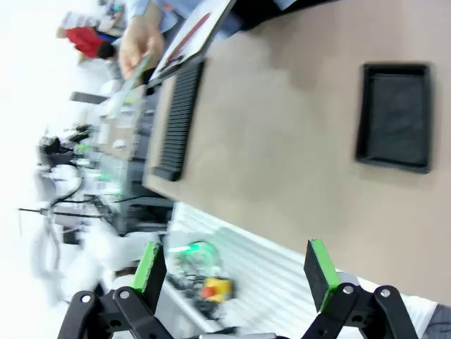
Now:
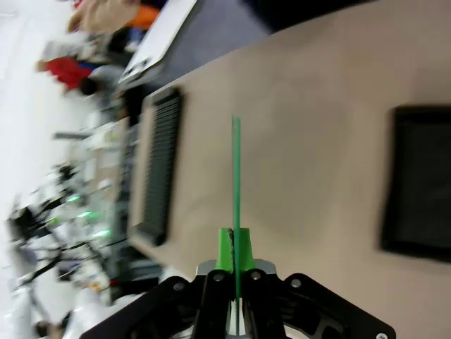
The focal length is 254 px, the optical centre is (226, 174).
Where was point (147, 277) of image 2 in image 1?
hidden
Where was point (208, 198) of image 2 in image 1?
[220, 137]
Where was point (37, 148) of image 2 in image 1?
[51, 113]
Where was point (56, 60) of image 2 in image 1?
[76, 29]
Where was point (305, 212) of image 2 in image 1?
[297, 139]
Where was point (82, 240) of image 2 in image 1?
[93, 193]
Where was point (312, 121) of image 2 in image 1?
[305, 74]
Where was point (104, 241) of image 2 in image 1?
[114, 198]
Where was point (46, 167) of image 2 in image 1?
[58, 131]
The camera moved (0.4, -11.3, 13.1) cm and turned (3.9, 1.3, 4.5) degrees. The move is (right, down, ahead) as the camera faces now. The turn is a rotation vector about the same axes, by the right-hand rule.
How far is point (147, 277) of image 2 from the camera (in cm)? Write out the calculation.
Match in image 1: hidden, so can't triangulate
Depth by eye ≈ 228.7 cm
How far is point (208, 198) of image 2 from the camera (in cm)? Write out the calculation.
Match in image 1: (220, 137)
Lens distortion: small
Without the rotation = (220, 137) rotated by (-3.9, -1.3, -4.5) degrees = (212, 155)
Parallax in y = 155 − 198 = -43 px
Pixels from centre = 155 − 174 = -19 px
Depth = (focal length × move down − pixels from centre × move ahead) / parallax = (254 × (-11.3) − (-19) × 13.1) / (-43) = (-2870.2 − (-248.9)) / (-43) = -2621.3 / (-43) = 61.0 cm
